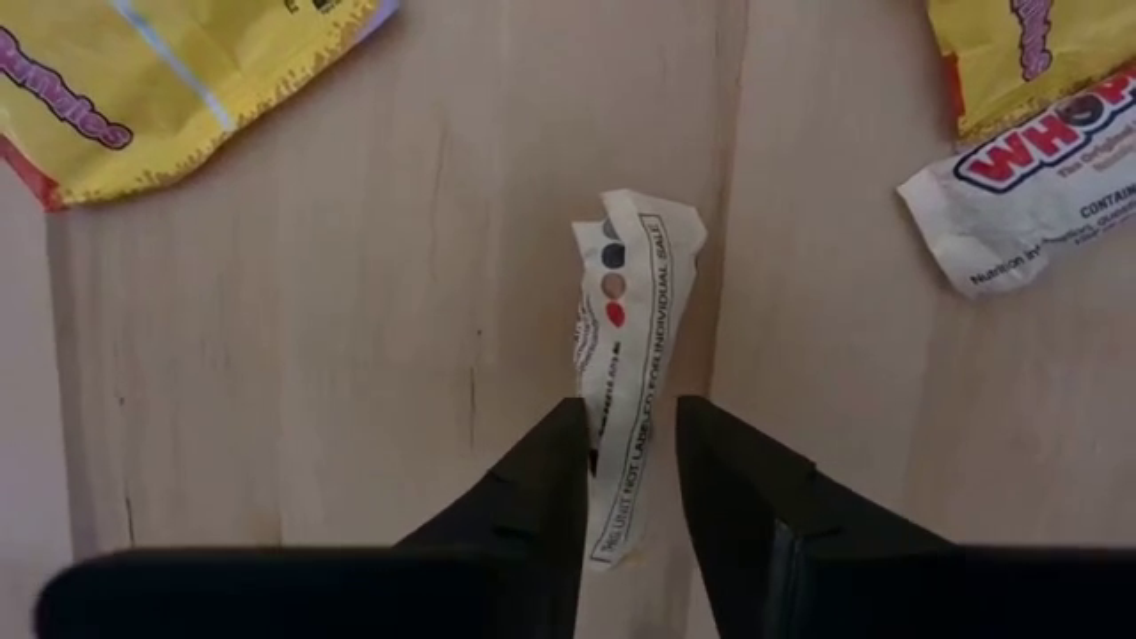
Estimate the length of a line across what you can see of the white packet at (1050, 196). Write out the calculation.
Physical size: about 2.5 cm
Edge pixels: (1016, 128), (1074, 245)
Size in pixels = sqrt((1074 - 1016)^2 + (245 - 128)^2) = 131 px
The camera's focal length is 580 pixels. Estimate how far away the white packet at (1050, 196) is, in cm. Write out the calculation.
Depth = focal length * physical size / size in pixels = 580 * 2.5 / 131 = 11.1 cm
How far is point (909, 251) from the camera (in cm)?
12.0
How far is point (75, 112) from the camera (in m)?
0.103
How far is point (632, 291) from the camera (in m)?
0.099
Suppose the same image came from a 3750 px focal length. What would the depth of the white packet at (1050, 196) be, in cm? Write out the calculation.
Depth = focal length * physical size / size in pixels = 3750 * 2.5 / 131 = 71.6 cm
